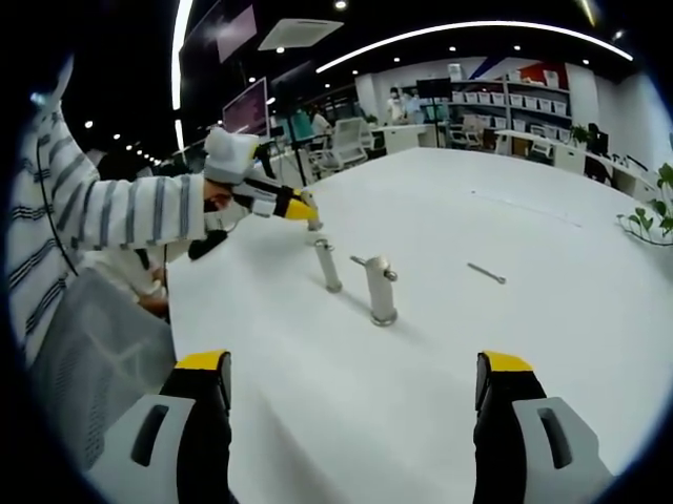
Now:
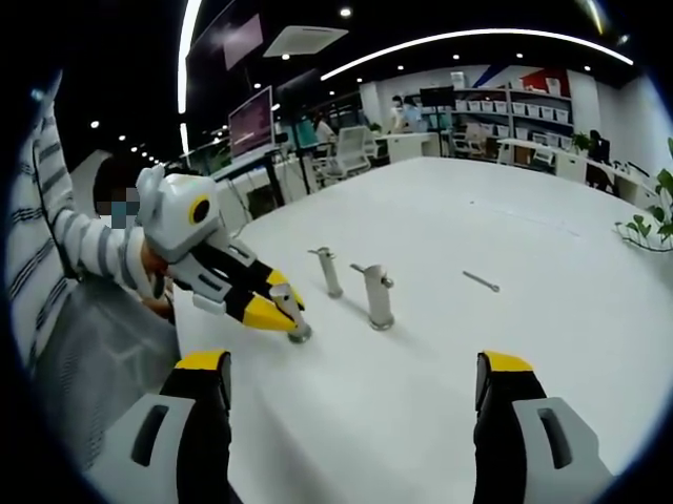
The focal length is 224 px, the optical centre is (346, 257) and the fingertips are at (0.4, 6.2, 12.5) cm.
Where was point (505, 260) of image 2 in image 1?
[509, 251]
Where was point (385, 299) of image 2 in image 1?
[388, 293]
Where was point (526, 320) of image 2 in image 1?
[532, 313]
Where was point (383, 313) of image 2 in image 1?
[385, 308]
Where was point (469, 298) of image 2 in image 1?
[473, 291]
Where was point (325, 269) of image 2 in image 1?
[323, 262]
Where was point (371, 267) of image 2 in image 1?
[373, 259]
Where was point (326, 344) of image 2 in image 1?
[326, 341]
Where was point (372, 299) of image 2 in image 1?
[374, 294]
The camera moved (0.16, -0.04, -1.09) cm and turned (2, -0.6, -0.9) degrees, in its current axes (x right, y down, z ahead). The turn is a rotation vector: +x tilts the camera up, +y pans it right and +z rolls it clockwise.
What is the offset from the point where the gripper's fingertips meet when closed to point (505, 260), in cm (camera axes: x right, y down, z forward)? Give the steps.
Match in image 1: (509, 251)
Lens distortion: too large to triangulate
Estimated depth ≈ 25.2 cm
Right of the camera ≈ 21.8 cm
Down from the camera ≈ 0.5 cm
From the fingertips = (right, down, depth) − fingertips = (21.8, 0.5, 25.2) − (0.4, 6.2, 12.5) = (21.4, -5.7, 12.7) cm
Between the fingers? no
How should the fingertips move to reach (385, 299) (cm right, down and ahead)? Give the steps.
Match in image 1: (388, 293)
Lens distortion: small
Corrected for the turn = (388, 293) rotated by (-2, 0.6, 0.9) degrees = (390, 302)
Shift in x = 390 − 385 = 5 px, too small to triangulate
Estimated depth ≈ 19.4 cm
Right of the camera ≈ 3.4 cm
Down from the camera ≈ 3.8 cm
From the fingertips = (right, down, depth) − fingertips = (3.4, 3.8, 19.4) − (0.4, 6.2, 12.5) = (3.0, -2.4, 6.9) cm
Between the fingers? no
